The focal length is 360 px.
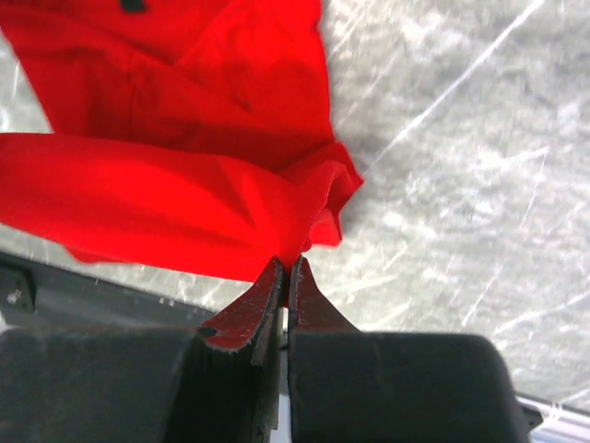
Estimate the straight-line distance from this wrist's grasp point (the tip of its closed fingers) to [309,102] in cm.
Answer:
14.0

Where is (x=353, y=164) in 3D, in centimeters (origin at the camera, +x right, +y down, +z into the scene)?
(3.8, -4.1, 27.3)

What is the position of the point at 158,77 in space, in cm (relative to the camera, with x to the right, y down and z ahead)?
(-9.9, -9.7, 24.7)

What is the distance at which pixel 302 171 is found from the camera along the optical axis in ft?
0.853

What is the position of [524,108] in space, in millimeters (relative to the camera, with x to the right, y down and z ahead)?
(148, -74, 240)

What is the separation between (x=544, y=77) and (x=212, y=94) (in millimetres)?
218

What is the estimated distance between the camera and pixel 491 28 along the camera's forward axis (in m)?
0.217

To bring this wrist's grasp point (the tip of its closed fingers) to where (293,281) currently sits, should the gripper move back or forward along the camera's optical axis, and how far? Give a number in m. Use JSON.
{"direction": "back", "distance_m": 0.036}

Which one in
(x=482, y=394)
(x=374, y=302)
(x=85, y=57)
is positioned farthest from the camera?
(x=374, y=302)

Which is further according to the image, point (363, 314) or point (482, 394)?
point (363, 314)

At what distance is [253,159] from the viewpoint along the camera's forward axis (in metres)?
0.271

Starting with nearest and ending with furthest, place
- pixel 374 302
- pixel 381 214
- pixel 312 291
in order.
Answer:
pixel 312 291
pixel 381 214
pixel 374 302

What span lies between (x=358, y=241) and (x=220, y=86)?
16.8cm

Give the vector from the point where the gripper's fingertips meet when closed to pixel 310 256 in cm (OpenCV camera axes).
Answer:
(1.2, 1.5, 18.7)

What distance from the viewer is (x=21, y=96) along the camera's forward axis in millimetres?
280

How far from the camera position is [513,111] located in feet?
0.794

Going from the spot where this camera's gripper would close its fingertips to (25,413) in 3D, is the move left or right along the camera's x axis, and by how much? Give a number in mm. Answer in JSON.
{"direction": "left", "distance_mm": 18}

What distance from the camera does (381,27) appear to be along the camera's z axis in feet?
0.735

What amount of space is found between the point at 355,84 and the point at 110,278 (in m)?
0.322

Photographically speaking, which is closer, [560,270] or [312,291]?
[312,291]

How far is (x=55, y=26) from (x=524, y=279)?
40.9 cm

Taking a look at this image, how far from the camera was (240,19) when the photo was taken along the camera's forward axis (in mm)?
227

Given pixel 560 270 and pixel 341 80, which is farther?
pixel 560 270

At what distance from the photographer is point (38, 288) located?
0.412 metres

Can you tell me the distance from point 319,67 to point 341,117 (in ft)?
0.127

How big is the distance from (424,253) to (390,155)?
9.9 cm

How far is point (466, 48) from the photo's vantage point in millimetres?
225
